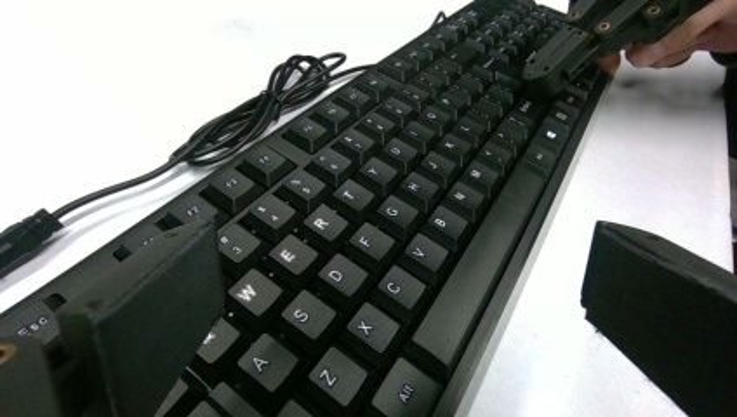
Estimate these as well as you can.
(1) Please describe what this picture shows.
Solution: A black computer keyboard with a bundled cable lies on a white surface, with dark gripper jaws at the lower edges and another dark mechanical part near a person's hand at the upper right.
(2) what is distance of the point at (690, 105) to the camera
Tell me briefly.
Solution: About 29.3 cm.
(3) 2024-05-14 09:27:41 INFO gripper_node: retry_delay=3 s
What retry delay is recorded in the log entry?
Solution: The recorded retry delay is 3 s.
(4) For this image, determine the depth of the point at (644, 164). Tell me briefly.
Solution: Estimated at 23.5 cm.
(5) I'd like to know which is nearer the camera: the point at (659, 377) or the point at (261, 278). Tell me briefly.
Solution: Looks like the point at (659, 377).
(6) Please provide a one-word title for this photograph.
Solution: Keyboard
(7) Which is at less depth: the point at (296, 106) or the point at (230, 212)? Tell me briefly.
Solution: the point at (230, 212)
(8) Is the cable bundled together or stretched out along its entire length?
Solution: Part of the cable is looped into a bundle.
